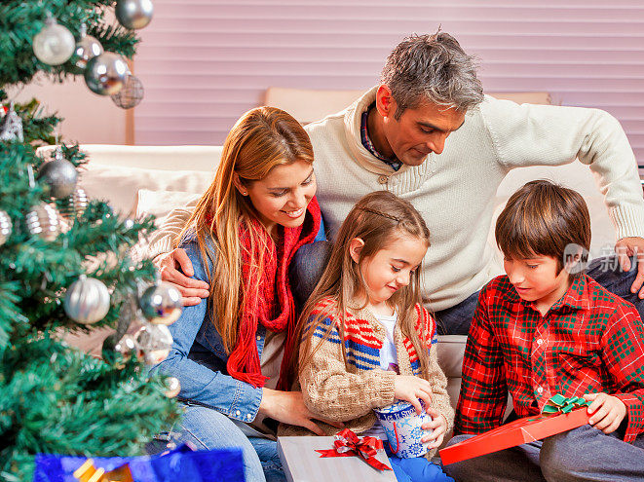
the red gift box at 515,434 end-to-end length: 0.27 m
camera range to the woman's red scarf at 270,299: 2.36 m
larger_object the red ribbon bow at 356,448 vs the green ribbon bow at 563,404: The red ribbon bow
